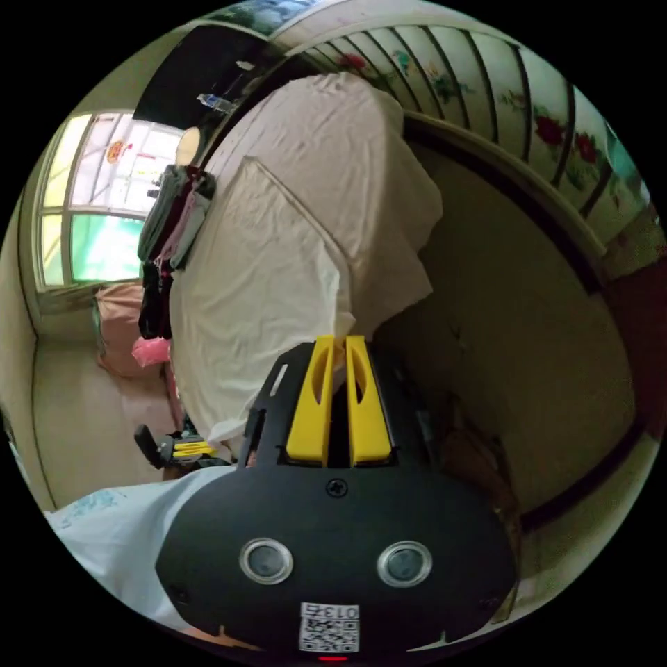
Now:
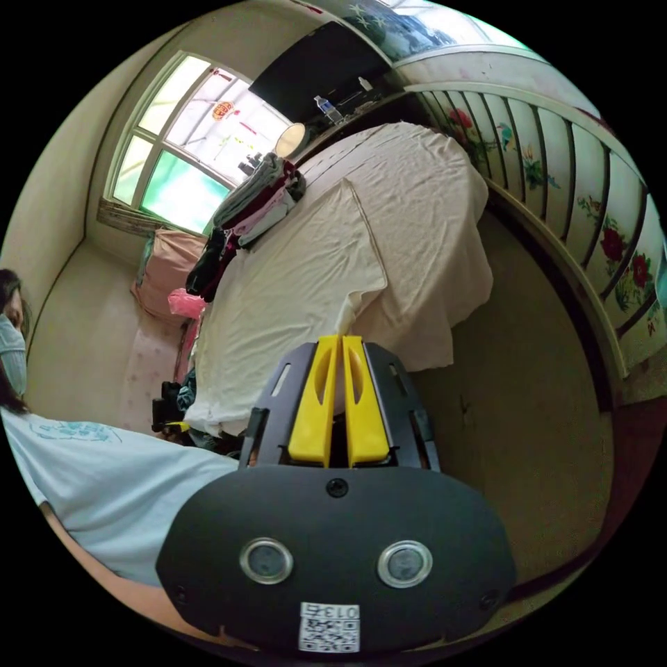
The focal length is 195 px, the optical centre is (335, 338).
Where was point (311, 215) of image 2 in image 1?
[226, 204]
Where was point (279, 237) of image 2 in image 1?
[205, 240]
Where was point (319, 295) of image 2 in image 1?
[260, 275]
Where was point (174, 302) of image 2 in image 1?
[139, 355]
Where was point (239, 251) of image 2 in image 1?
[175, 274]
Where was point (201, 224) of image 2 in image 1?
[134, 268]
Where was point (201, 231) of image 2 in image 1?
[137, 275]
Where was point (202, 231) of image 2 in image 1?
[138, 274]
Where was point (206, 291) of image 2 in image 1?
[162, 329]
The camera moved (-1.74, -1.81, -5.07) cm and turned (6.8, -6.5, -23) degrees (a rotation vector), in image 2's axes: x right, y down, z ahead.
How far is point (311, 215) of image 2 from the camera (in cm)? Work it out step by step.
In image 1: (226, 204)
Lens distortion: too large to triangulate
Depth by eye ≈ 54.9 cm
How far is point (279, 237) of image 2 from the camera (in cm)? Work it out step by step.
In image 1: (205, 240)
Lens distortion: too large to triangulate
Depth by eye ≈ 63.6 cm
